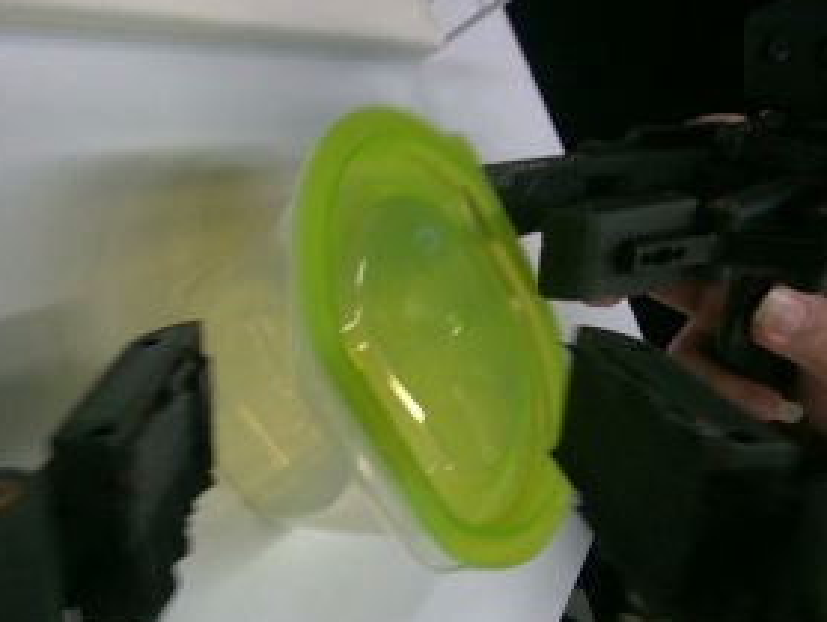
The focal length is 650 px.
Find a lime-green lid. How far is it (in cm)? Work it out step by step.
Location: (426, 313)
Endpoints: (330, 128), (540, 549)
Apparent size = √((540 − 330)² + (549 − 128)²) = 470 px
Actual size ≈ 10.1 cm
Distance = focal length × actual size ÷ apparent size = 650 × 10.1 ÷ 470 = 14.0 cm
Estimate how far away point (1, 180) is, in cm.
13.8
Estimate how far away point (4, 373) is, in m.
0.13
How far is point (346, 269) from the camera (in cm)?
12.9
